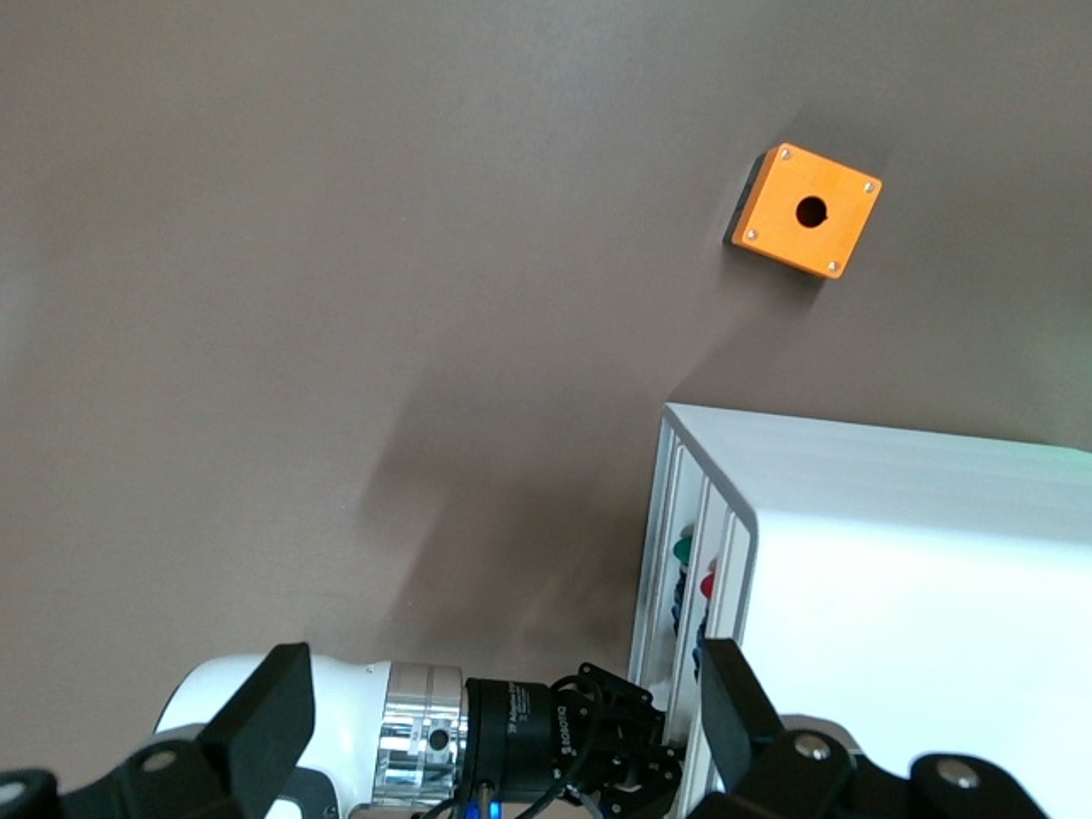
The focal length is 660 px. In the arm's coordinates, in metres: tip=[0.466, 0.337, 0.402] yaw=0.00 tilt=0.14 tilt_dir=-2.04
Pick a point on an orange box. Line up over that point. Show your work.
Orange box: pixel (806, 205)
Going straight down, the gripper lands at: (562, 368)
Offset right in the picture ≈ 0.175 m
Offset up in the picture ≈ 0.126 m
Picture right, in the arm's axes = (cos(yaw), sin(yaw)) = (cos(0.00), sin(0.00)) = (1.000, 0.000)
Picture up, in the arm's axes = (-sin(yaw), cos(yaw)) = (0.000, 1.000)
Move = offset right · picture right + offset up · picture up = 0.175 · (1.000, 0.000) + 0.126 · (0.000, 1.000) = (0.175, 0.126) m
New position = tip + move = (0.466, 0.337) + (0.175, 0.126) = (0.641, 0.463) m
Length of the move = √(0.175² + 0.126²) = 0.216 m
Lined up before moving (within 0.02 m)? 0.216 ≥ 0.02, so no
